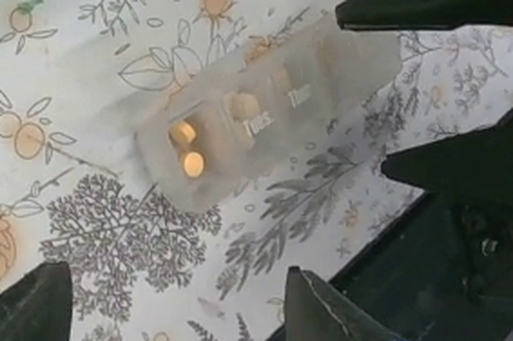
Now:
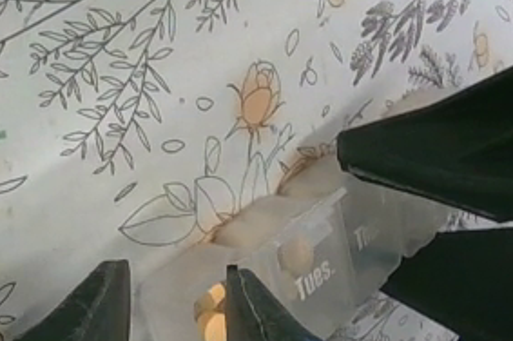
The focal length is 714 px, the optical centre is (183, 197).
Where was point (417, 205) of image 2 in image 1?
[347, 81]
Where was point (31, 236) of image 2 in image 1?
[61, 69]
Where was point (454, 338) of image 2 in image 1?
[400, 209]
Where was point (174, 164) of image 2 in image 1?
[156, 35]
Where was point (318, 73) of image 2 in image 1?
out of view
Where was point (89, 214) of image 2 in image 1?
[98, 61]
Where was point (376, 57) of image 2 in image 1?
out of view
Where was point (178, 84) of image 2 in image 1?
out of view
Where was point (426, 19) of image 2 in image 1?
out of view
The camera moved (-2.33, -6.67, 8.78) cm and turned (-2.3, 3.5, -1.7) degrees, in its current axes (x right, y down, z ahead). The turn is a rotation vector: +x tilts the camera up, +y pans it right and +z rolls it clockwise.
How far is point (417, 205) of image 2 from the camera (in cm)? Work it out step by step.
Same point in image 1: (347, 81)
Lens distortion: small
Without the rotation = (347, 81) rotated by (2.3, -3.5, 1.7) degrees = (306, 57)
Disparity in y = 57 - 205 = -148 px
Pixels from centre = 57 - 197 = -140 px
Depth = (focal length * move down - pixels from centre * move ahead) / disparity = (714 * (-6.67) - (-140) * 8.78) / (-148) = (-4762.38 - (-1229.2)) / (-148) = -3533.18 / (-148) = 23.9 cm
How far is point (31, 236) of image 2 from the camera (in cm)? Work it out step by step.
Same point in image 1: (61, 69)
Lens distortion: small
Without the rotation = (61, 69) rotated by (2.3, -3.5, 1.7) degrees = (19, 33)
Disparity in y = 33 - 236 = -203 px
Pixels from centre = 33 - 197 = -164 px
Depth = (focal length * move down - pixels from centre * move ahead) / disparity = (714 * (-6.67) - (-164) * 8.78) / (-203) = (-4762.38 - (-1439.92)) / (-203) = -3322.46 / (-203) = 16.4 cm
